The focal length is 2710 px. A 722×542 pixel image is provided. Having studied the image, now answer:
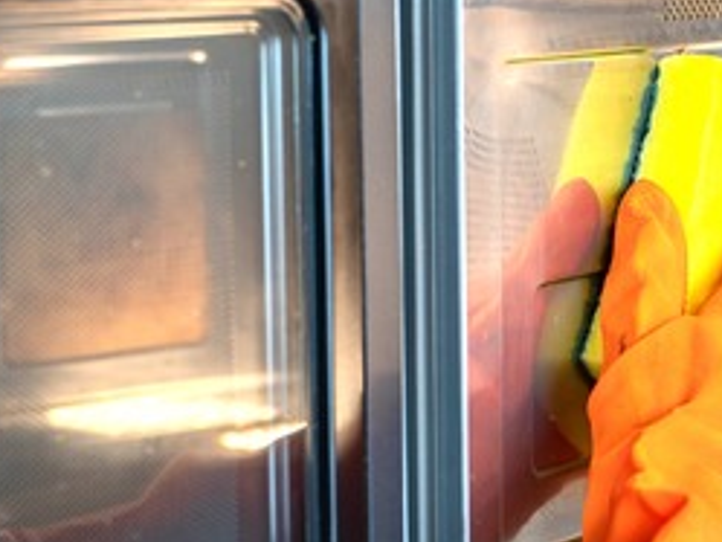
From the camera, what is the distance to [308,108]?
106 centimetres

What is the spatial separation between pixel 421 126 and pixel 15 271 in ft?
0.57

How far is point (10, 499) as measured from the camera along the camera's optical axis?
40.2 inches

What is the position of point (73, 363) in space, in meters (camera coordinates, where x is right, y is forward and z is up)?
(-0.11, 1.04, -0.04)

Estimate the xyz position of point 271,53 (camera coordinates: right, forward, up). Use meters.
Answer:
(-0.03, 1.06, 0.08)

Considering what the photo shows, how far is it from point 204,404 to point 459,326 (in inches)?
4.3

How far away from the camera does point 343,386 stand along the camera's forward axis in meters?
1.07

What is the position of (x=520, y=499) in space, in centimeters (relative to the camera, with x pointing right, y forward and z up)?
(7, 119, -10)

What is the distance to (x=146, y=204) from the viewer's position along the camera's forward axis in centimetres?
104

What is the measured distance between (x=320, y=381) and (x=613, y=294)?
21 centimetres

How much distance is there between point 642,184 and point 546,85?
0.30 ft

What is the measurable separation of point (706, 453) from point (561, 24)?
0.20 metres

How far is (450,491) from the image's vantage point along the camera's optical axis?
110cm

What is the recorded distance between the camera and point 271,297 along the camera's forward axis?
107 cm

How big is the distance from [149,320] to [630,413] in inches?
9.4

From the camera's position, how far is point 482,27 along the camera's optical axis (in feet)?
3.70

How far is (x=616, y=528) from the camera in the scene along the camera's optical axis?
1.10m

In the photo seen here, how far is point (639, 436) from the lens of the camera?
1145 mm
